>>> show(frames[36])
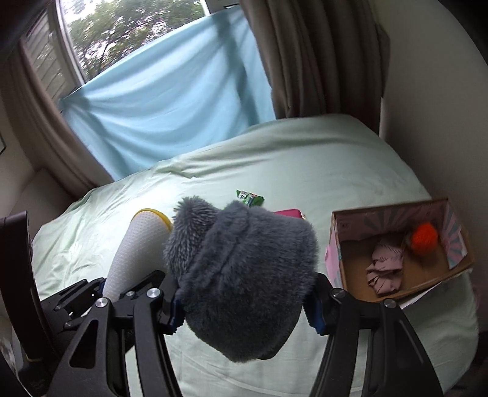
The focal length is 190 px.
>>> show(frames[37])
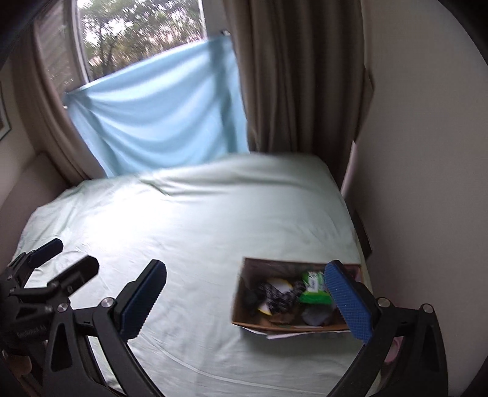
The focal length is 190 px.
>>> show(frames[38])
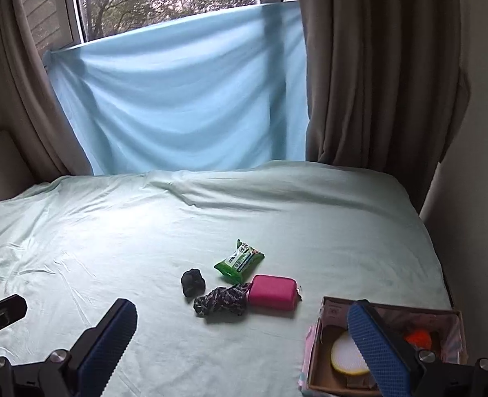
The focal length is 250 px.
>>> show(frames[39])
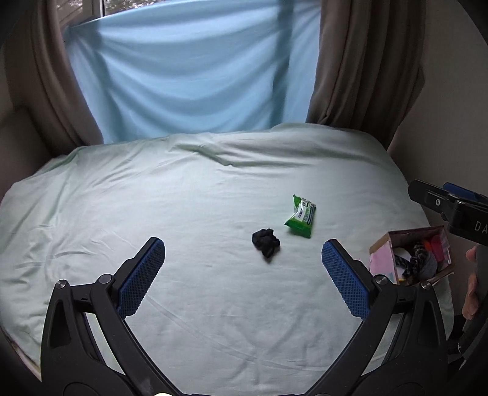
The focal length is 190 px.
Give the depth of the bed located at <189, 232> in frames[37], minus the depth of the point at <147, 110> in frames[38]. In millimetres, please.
-362
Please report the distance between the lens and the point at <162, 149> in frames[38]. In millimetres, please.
1044
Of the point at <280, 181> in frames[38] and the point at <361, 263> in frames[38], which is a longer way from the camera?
point at <280, 181> in frames[38]
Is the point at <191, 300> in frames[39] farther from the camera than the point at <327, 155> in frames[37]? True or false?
False.
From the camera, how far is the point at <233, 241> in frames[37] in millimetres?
546
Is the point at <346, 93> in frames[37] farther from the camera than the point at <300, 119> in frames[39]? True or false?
False.
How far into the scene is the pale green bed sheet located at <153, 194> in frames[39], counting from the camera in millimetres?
552
